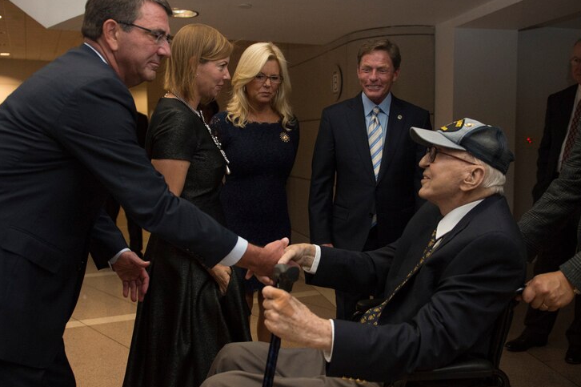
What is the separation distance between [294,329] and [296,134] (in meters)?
1.62

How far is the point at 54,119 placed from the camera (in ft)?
4.96

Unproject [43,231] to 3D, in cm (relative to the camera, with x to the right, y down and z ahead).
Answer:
(-61, 9, 156)

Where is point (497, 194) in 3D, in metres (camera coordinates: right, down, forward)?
(0.60, 0.00, 1.78)

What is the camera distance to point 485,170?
5.71 feet

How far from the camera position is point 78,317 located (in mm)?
4596

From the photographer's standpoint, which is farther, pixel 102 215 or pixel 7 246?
pixel 102 215

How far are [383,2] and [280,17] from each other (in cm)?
92

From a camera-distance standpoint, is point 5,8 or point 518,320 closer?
point 518,320

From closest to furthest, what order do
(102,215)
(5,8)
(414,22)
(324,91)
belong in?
(102,215) → (414,22) → (324,91) → (5,8)

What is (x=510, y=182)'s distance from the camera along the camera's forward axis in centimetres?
517

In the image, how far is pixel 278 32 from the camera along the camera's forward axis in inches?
219

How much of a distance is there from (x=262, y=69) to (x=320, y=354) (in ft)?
4.70

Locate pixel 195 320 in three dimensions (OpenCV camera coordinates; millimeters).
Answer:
(-330, 443, 2201)

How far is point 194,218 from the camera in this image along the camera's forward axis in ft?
5.45

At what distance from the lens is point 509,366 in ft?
11.4

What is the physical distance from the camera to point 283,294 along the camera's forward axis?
1.45m

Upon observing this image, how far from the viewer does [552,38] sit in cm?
539

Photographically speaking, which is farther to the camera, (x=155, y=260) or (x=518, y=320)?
(x=518, y=320)

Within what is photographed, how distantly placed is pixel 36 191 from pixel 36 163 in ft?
0.22

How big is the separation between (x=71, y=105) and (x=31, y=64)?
15.7 m

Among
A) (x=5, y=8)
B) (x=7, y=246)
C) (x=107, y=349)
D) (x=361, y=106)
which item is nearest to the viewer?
(x=7, y=246)

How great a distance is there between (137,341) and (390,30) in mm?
3809
